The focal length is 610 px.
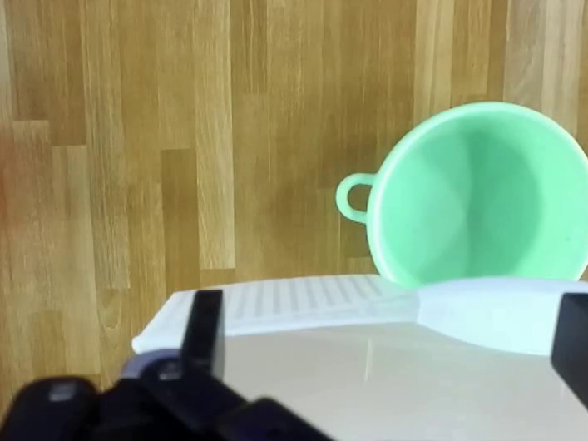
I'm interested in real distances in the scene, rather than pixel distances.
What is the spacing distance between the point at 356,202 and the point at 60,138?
0.228 meters

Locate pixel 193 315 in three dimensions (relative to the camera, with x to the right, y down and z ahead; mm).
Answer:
(-23, 22, 139)

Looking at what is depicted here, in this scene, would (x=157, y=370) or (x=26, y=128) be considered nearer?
(x=157, y=370)

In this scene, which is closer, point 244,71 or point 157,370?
point 157,370

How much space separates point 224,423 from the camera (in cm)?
9.2

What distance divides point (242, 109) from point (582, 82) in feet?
0.841

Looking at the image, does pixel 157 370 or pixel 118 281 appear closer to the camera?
pixel 157 370

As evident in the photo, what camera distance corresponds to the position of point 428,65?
1.506 ft

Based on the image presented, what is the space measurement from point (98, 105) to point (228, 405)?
0.392 metres

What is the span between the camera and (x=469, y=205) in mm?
469

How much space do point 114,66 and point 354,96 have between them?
0.179 meters

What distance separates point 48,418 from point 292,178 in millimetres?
374

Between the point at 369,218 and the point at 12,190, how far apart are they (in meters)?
0.268

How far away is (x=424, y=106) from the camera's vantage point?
0.463 meters

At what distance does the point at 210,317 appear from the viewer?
5.42 inches

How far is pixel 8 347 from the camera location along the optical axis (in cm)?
47.2

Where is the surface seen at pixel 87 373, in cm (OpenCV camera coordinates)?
(-16.4, 12.2, 47.8)

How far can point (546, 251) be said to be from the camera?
0.457 meters

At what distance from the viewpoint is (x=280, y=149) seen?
0.462 meters

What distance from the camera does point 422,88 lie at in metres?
0.461

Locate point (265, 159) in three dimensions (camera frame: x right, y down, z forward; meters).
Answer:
(-0.022, -0.046, 0.462)
